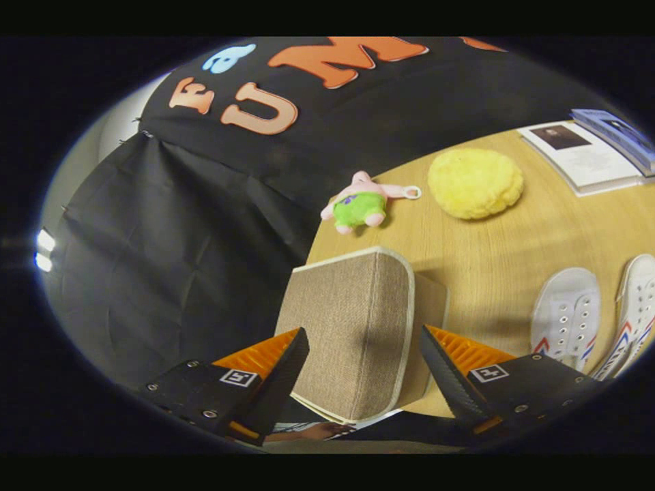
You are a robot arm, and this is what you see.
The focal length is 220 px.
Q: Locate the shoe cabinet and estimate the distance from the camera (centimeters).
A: No shoe cabinet in view, so I can't say.
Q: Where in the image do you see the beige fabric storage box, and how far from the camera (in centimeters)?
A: (432, 300), 27.2 cm
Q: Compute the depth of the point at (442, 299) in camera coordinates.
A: 29.6 cm
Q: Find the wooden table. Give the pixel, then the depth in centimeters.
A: (499, 253), 27.1 cm
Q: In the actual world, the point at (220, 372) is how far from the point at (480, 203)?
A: 38.5 cm
